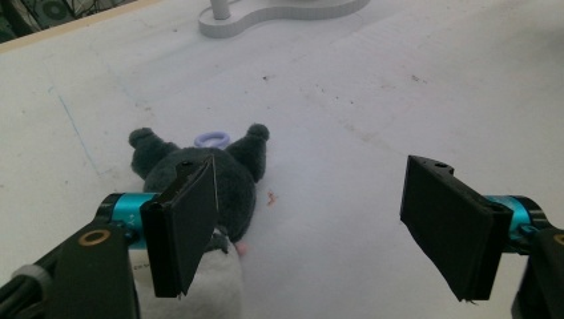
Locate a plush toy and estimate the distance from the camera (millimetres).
(x=233, y=180), 158 millimetres
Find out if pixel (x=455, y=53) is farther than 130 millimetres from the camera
yes
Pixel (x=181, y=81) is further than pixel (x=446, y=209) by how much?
approximately 207 millimetres
